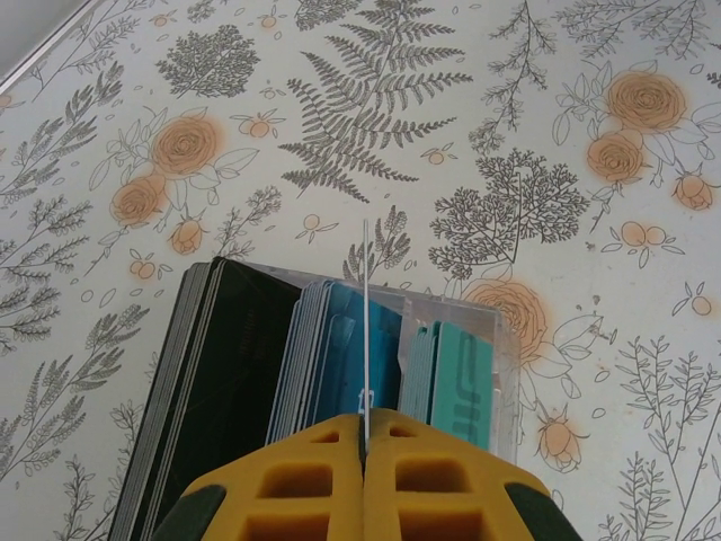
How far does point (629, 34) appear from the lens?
9.88 inches

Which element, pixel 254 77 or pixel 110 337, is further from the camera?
pixel 254 77

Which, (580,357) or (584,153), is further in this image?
(584,153)

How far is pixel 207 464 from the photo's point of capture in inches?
5.02

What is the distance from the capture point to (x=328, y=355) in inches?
5.52

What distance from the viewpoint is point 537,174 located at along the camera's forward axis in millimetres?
226

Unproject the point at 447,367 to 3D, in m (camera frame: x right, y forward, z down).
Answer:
(0.031, 0.149, 0.033)

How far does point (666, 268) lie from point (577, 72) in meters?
0.119

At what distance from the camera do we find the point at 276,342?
0.492 ft

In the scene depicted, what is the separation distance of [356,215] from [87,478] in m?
0.172

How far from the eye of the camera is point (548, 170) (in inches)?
8.90

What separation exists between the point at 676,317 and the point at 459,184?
0.116m

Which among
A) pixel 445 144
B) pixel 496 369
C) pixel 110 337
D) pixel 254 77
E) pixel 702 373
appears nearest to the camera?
pixel 496 369

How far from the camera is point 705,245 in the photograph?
206mm

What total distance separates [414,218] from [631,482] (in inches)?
5.75

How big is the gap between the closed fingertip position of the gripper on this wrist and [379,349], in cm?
6.3

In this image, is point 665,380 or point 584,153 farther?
point 584,153

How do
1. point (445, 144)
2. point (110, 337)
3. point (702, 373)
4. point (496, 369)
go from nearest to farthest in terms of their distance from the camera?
point (496, 369)
point (702, 373)
point (110, 337)
point (445, 144)

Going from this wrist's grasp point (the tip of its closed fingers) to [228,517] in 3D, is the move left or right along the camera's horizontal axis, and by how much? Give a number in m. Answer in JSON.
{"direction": "left", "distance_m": 0.018}

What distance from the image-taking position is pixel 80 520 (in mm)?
188

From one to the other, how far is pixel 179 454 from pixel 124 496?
0.018 metres

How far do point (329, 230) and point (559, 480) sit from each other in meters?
0.150

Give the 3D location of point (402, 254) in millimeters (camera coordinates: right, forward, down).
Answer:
(23, 217, -8)

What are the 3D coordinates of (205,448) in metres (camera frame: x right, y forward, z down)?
(-0.043, 0.128, 0.051)

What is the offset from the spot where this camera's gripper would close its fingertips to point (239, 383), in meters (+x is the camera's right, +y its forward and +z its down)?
(-0.038, 0.045, 0.000)

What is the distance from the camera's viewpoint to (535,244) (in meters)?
0.213

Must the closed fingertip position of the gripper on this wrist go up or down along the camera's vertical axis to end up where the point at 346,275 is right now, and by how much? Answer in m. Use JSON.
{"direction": "up", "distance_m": 0.033}
